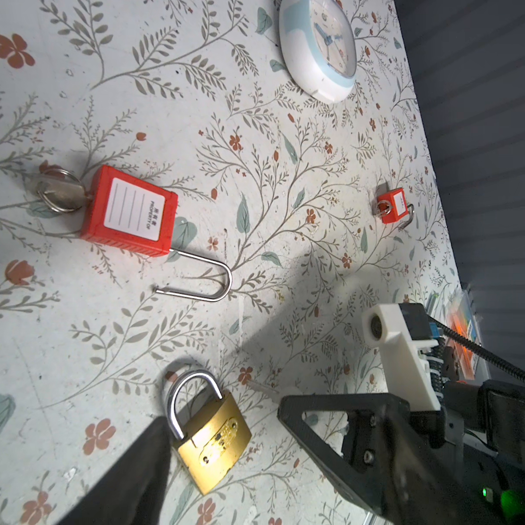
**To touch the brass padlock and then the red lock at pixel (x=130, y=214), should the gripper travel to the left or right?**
Left.

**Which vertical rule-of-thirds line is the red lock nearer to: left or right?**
Left.

